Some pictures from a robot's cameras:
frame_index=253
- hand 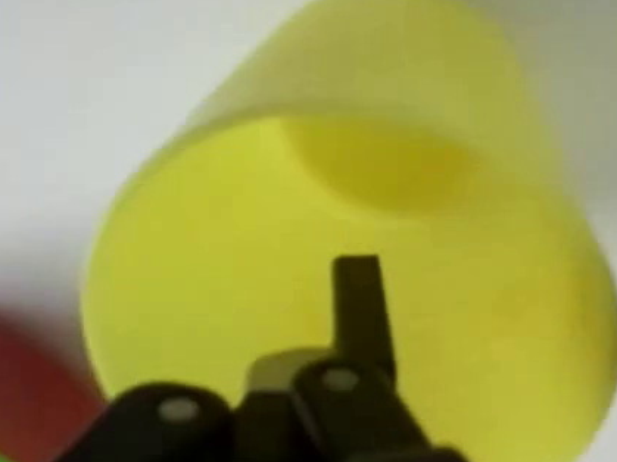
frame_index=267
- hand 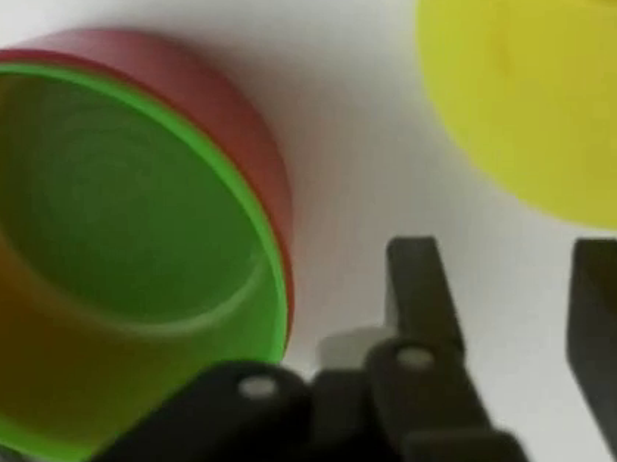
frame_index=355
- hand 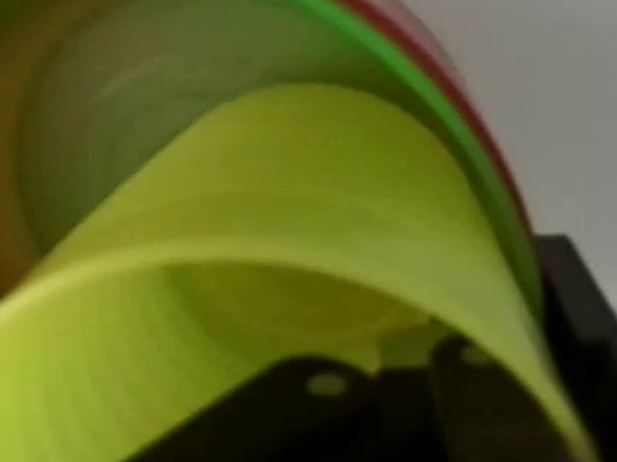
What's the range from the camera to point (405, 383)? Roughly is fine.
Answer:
roughly 132 mm
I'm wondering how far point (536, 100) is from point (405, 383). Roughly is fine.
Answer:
roughly 121 mm
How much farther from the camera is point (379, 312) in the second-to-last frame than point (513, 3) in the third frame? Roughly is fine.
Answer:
90 mm
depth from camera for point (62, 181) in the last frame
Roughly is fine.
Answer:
roughly 231 mm
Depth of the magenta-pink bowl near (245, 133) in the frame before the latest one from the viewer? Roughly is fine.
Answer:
roughly 267 mm
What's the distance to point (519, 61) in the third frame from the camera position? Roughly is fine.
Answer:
roughly 232 mm
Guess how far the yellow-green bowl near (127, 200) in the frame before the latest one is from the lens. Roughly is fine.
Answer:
roughly 309 mm
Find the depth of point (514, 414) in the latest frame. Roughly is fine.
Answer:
roughly 114 mm
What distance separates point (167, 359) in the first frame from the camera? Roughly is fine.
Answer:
roughly 172 mm
